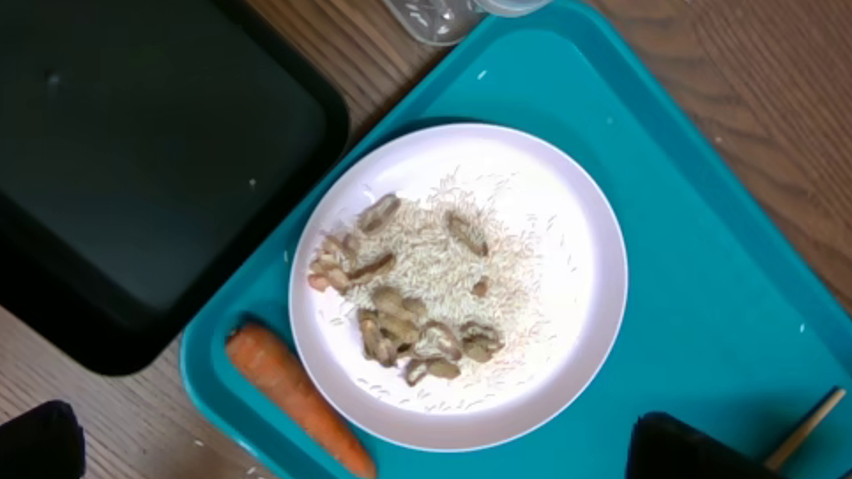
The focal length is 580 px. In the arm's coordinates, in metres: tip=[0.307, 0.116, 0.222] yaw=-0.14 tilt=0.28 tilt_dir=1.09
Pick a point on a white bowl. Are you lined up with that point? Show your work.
White bowl: at (509, 167)
Going straight down, the gripper lands at: (316, 218)
Error right in the picture ≈ 0.104 m
Error up in the picture ≈ 0.027 m
Picture right, in the arm's axes = (cos(yaw), sin(yaw)) = (cos(-0.14), sin(-0.14)) = (0.990, -0.140)
Picture up, in the arm's axes = (-sin(yaw), cos(yaw)) = (0.140, 0.990)
Move = error right * picture right + error up * picture up = 0.104 * (0.990, -0.140) + 0.027 * (0.140, 0.990) = (0.107, 0.012) m
Target = tip + move = (0.307, 0.116) + (0.107, 0.012) = (0.414, 0.128) m
Length of the move = sqrt(0.107^2 + 0.012^2) = 0.108 m
Lined up (within 0.02 m)? 0.108 >= 0.02, so no
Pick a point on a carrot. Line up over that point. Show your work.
Carrot: at (262, 359)
Going straight down, the gripper lands at: (316, 218)
Error right in the picture ≈ -0.030 m
Error up in the picture ≈ -0.075 m
Picture right, in the arm's axes = (cos(yaw), sin(yaw)) = (cos(-0.14), sin(-0.14)) = (0.990, -0.140)
Picture up, in the arm's axes = (-sin(yaw), cos(yaw)) = (0.140, 0.990)
Move = error right * picture right + error up * picture up = -0.030 * (0.990, -0.140) + (-0.075) * (0.140, 0.990) = (-0.040, -0.070) m
Target = tip + move = (0.307, 0.116) + (-0.040, -0.070) = (0.267, 0.046) m
Length of the move = sqrt((-0.040)^2 + (-0.070)^2) = 0.081 m
Lined up before moving (within 0.02 m)? 0.081 >= 0.02, so no
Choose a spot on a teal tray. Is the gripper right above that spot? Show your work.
Teal tray: at (741, 342)
Going straight down, the gripper lands at: (316, 218)
Error right in the picture ≈ 0.263 m
Error up in the picture ≈ -0.081 m
Picture right, in the arm's axes = (cos(yaw), sin(yaw)) = (cos(-0.14), sin(-0.14)) = (0.990, -0.140)
Picture up, in the arm's axes = (-sin(yaw), cos(yaw)) = (0.140, 0.990)
Move = error right * picture right + error up * picture up = 0.263 * (0.990, -0.140) + (-0.081) * (0.140, 0.990) = (0.249, -0.117) m
Target = tip + move = (0.307, 0.116) + (0.249, -0.117) = (0.556, -0.001) m
Length of the move = sqrt(0.249^2 + (-0.117)^2) = 0.275 m
Lined up (within 0.02 m)? 0.275 >= 0.02, so no
